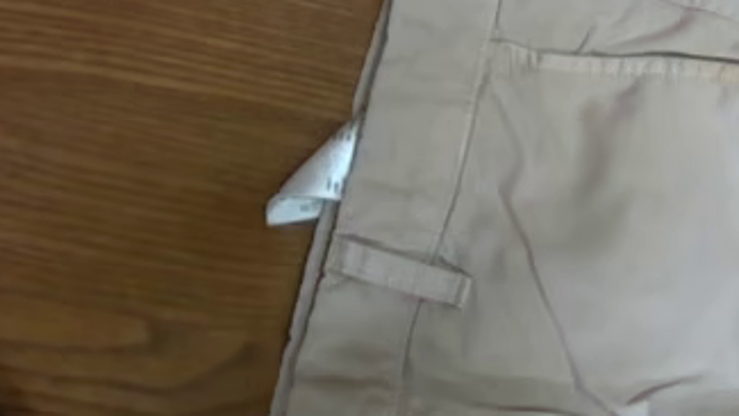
What's the distance to the spot at (80, 342) from the camera position in cm? Just the number.
=> 29.7
What's the distance to the spot at (183, 146) from the camera position in cm? Just the number.
=> 29.9
What's the distance to the spot at (469, 258) from the camera position in cm? Just the number.
=> 29.1
What's the distance to the spot at (285, 146) from the camera position in cm? Just the number.
=> 29.7
